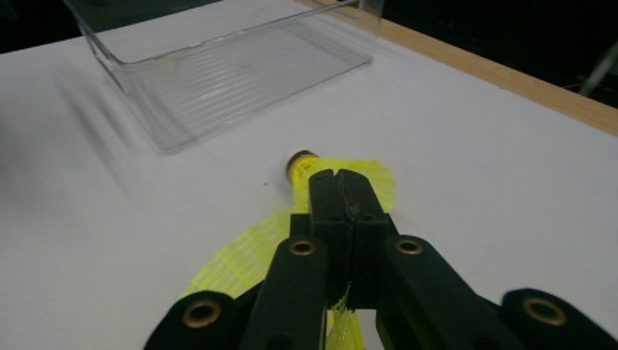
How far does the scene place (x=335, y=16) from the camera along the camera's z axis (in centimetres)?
28.2

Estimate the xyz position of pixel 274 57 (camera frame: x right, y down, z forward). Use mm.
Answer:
(-28, -101, 269)

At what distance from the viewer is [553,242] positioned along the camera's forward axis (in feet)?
0.681

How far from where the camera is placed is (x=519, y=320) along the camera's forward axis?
0.177ft

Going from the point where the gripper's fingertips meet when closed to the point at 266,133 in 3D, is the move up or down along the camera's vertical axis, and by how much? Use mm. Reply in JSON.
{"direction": "up", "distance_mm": 45}

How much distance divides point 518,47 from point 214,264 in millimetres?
1610

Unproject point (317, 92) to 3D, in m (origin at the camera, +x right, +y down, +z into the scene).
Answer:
(0.009, -0.084, 0.320)

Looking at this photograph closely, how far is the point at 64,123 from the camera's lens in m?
0.278

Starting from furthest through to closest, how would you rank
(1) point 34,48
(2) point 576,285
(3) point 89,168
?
(1) point 34,48 → (3) point 89,168 → (2) point 576,285

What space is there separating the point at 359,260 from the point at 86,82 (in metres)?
0.360

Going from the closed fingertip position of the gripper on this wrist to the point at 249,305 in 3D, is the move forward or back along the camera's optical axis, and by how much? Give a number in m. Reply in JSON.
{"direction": "back", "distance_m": 0.046}

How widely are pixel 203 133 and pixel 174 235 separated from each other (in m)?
0.102

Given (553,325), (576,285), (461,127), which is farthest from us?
(461,127)

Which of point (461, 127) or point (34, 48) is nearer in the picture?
point (461, 127)

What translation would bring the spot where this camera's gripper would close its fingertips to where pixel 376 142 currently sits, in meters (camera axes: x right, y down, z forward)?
(0.050, -0.037, 0.159)

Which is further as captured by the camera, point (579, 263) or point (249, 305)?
point (579, 263)

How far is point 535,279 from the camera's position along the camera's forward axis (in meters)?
0.190

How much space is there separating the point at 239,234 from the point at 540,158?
252mm

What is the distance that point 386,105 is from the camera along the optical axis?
30.8 centimetres

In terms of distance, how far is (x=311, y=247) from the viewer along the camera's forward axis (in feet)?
0.243

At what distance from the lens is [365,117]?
0.964ft

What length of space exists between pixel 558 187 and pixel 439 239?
0.118 m

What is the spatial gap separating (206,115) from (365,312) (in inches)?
7.60

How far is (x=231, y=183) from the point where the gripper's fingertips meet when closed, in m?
0.140

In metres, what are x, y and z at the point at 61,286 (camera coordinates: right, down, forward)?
(-0.140, 0.063, 0.179)

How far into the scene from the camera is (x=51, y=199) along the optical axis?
22.1 centimetres

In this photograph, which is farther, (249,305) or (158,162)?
(158,162)
